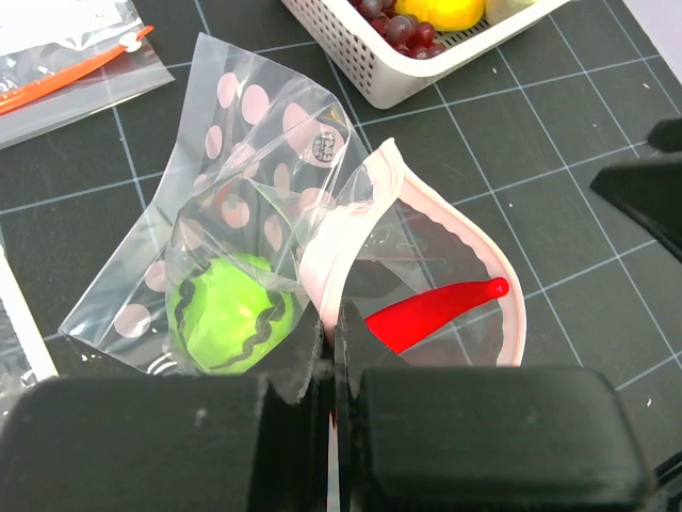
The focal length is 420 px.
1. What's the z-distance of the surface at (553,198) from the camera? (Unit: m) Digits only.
0.435
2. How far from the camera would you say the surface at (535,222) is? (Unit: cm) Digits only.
42.0
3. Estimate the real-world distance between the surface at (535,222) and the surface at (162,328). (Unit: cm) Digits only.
35.9
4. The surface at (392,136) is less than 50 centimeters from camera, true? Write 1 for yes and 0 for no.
1
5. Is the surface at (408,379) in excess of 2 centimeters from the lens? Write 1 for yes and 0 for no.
1
